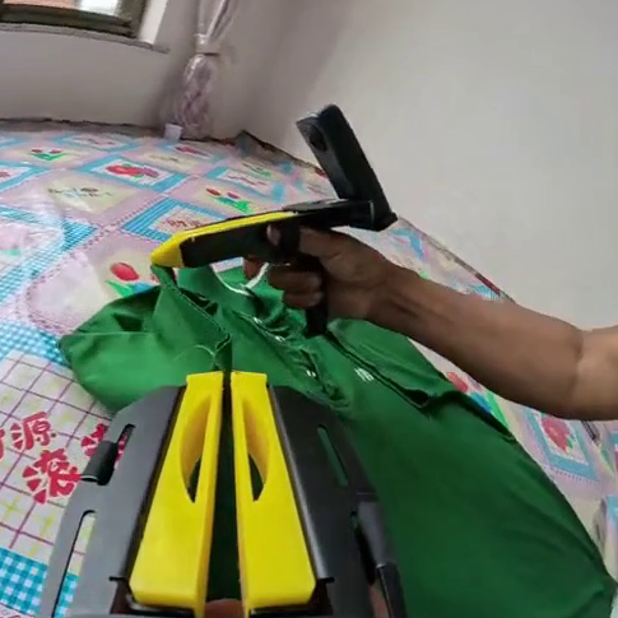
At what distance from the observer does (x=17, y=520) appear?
7.36 inches

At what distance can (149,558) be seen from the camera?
0.055 meters

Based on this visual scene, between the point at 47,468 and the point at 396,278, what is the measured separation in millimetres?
365

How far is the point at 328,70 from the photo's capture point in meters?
1.731

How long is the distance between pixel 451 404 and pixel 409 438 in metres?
0.172

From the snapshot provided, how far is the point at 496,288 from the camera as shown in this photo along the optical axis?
153.5 cm

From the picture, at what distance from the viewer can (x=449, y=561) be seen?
0.366 metres

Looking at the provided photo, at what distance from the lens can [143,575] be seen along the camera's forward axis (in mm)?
51

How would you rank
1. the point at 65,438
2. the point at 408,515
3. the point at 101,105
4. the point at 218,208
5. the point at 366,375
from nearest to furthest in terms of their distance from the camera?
the point at 65,438, the point at 408,515, the point at 366,375, the point at 218,208, the point at 101,105

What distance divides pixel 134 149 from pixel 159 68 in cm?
68.1

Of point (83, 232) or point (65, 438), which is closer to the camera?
point (65, 438)

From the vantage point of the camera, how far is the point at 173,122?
168.0 cm

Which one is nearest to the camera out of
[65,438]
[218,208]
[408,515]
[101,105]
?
[65,438]

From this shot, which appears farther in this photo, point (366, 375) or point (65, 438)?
point (366, 375)

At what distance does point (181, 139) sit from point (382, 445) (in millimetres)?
1780

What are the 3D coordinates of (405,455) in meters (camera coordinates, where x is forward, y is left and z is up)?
(0.469, -0.141, -0.195)

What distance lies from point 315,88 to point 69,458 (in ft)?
6.730

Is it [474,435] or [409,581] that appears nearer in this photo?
[409,581]

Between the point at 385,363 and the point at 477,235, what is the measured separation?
1.176 meters

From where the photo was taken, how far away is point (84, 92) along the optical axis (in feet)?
4.452

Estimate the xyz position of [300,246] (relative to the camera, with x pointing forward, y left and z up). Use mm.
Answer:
(297, 6, 51)

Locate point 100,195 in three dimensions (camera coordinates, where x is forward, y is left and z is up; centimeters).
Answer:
(75.3, 47.7, 29.3)

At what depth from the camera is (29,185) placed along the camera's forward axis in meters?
0.679
